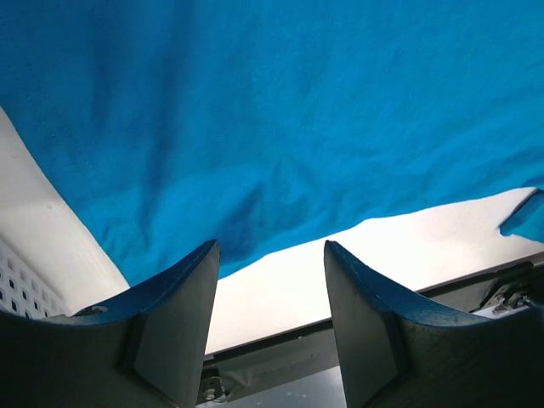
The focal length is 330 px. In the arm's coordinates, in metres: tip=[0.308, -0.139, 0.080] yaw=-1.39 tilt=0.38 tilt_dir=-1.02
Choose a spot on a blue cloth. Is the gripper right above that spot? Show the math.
Blue cloth: pixel (261, 127)
Where the gripper would land: (231, 165)
Gap right in the image ≈ 0.019 m
Gap up in the image ≈ 0.021 m
Image right, in the arm's axes = (cos(yaw), sin(yaw)) = (cos(-1.39), sin(-1.39)) = (0.180, -0.984)
Image up, in the arm's axes = (-sin(yaw), cos(yaw)) = (0.984, 0.180)
Move = gap right · image right + gap up · image up = 0.019 · (0.180, -0.984) + 0.021 · (0.984, 0.180) = (0.024, -0.015) m
Target = tip + move = (0.308, -0.139) + (0.024, -0.015) = (0.332, -0.154) m
Distance to move = √(0.024² + (-0.015)²) = 0.028 m
Lined up (within 0.02 m)? 0.028 ≥ 0.02, so no
